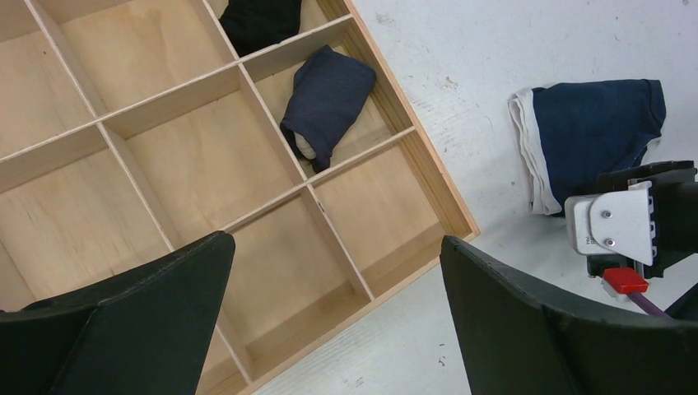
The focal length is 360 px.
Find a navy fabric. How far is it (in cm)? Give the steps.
Position in the image: (335, 78)
Opposite edges: (293, 91), (351, 124)
Span in the image = √((351 - 293)² + (124 - 91)²) = 67 px
True span ≈ 5.6 cm
Depth = focal length × true span / span in the image = 360 × 5.6 / 67 = 30.1 cm
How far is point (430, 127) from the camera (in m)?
0.370
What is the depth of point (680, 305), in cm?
42.4
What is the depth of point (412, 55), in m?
0.375
